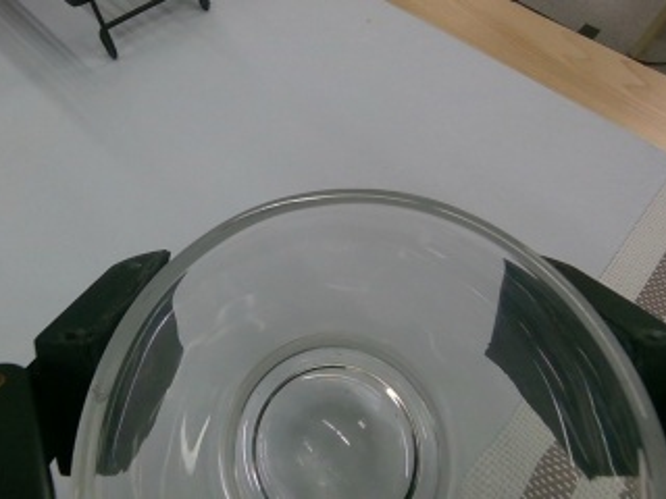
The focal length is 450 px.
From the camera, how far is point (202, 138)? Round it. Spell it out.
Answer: twenty-one centimetres
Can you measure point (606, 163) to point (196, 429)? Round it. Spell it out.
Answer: twenty-one centimetres
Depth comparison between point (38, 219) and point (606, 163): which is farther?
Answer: point (606, 163)
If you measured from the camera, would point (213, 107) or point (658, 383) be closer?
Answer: point (658, 383)
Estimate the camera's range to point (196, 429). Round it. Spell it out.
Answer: ten centimetres
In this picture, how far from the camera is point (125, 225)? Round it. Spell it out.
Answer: eighteen centimetres
